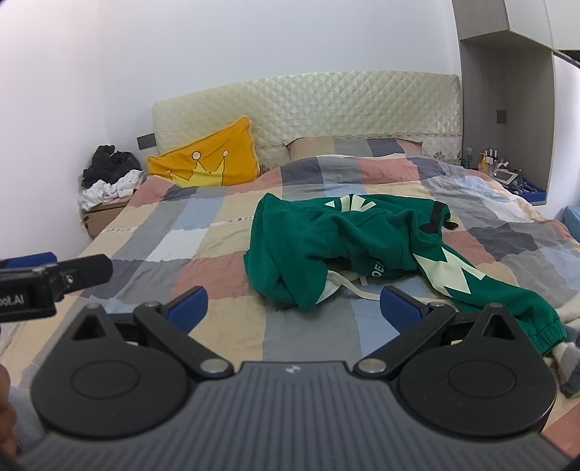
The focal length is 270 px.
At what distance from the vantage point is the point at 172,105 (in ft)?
4.506

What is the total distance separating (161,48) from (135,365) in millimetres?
1867

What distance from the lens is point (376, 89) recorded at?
1280 mm

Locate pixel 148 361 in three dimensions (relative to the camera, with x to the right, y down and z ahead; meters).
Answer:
(-0.035, 0.033, 0.052)

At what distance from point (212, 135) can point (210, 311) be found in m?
1.089

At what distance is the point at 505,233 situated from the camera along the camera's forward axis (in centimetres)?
61.1

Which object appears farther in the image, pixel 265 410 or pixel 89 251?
pixel 89 251

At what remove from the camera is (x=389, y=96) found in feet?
4.222

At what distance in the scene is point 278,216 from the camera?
21.45 inches

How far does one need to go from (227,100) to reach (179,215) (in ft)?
2.444

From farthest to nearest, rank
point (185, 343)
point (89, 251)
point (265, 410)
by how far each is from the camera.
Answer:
point (89, 251) > point (185, 343) > point (265, 410)

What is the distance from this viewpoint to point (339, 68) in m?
1.310

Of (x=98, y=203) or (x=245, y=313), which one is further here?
(x=98, y=203)

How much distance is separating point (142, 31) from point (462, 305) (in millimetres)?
2092

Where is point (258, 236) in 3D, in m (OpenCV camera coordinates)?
(-0.074, 0.023, 0.559)

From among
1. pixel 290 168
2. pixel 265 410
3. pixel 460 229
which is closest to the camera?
pixel 265 410

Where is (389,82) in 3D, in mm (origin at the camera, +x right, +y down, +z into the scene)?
(522, -783, 1259)

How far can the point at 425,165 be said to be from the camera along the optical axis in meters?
1.105

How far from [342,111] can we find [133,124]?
1.355 meters

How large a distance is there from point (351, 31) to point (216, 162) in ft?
3.501

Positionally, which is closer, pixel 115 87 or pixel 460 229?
pixel 460 229

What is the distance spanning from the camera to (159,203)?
1.125 meters

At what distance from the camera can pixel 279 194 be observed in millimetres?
1055
